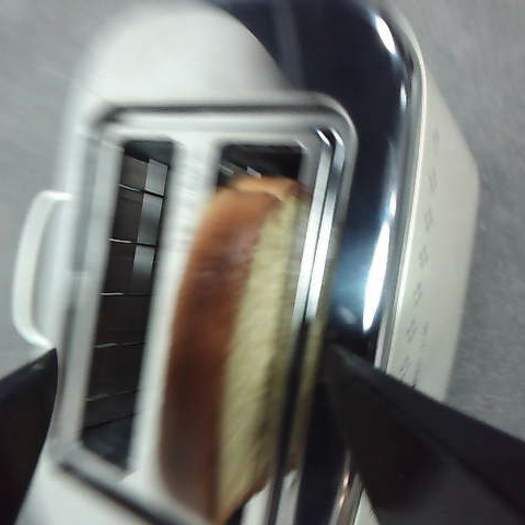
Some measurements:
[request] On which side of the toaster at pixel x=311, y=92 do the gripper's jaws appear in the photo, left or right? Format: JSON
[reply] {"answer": "left"}
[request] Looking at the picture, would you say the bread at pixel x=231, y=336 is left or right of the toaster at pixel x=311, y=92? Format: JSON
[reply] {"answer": "left"}
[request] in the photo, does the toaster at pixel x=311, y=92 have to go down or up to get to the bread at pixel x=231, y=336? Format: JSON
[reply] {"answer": "down"}
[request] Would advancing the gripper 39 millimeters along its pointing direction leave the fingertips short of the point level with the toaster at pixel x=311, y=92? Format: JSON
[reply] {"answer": true}
